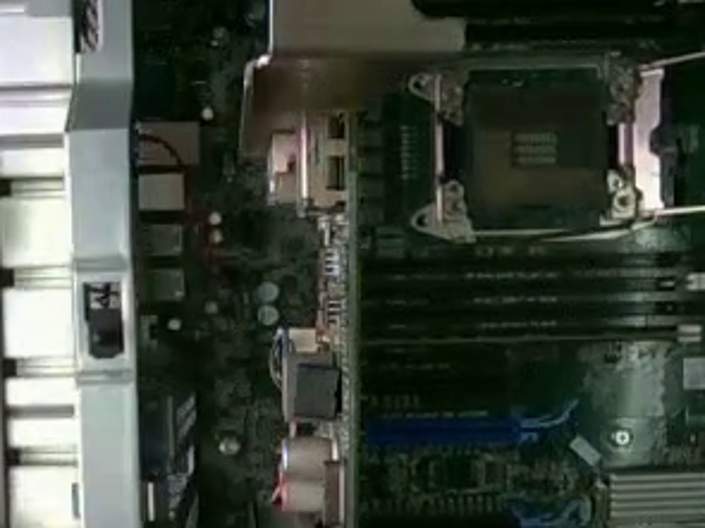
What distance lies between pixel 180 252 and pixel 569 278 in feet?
0.529

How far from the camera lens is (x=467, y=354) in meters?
0.399

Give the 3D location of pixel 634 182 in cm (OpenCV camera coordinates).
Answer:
(11.4, -3.2, 40.3)

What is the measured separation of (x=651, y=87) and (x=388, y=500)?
0.199 meters

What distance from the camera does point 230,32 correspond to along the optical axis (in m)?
0.398

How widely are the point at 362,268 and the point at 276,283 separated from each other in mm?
36

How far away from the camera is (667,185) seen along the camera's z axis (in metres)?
0.400

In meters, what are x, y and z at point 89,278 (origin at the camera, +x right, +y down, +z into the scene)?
(-0.069, 0.004, 0.241)

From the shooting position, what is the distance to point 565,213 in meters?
0.405

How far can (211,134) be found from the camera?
1.294ft

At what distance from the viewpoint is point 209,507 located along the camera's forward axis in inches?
15.17

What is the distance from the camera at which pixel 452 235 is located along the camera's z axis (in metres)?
0.400

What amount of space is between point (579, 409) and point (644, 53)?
149 millimetres

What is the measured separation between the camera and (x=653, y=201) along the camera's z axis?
397mm

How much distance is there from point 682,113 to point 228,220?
0.194 m

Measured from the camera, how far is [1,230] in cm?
40.3

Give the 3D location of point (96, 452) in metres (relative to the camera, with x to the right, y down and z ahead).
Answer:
(-0.067, 0.049, 0.238)

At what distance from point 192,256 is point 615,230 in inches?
6.90
